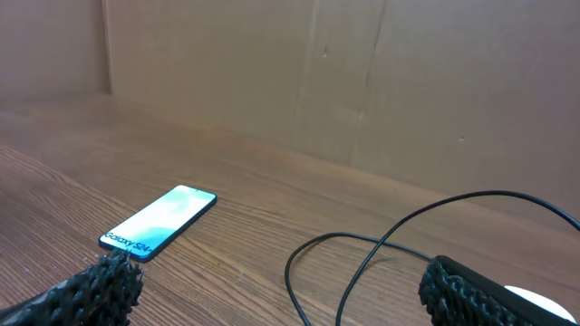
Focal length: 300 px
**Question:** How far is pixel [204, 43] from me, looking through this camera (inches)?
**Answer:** Somewhere near 29.5 inches.

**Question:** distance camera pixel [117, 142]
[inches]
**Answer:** Roughly 25.6 inches from the viewpoint.

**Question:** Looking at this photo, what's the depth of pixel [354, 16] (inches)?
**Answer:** About 22.1 inches from the camera.

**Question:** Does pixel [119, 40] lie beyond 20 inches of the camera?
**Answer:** Yes.

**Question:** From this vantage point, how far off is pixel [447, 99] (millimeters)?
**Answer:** 528 millimeters or so.

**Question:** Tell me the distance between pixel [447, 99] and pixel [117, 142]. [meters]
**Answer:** Just about 0.682 meters.

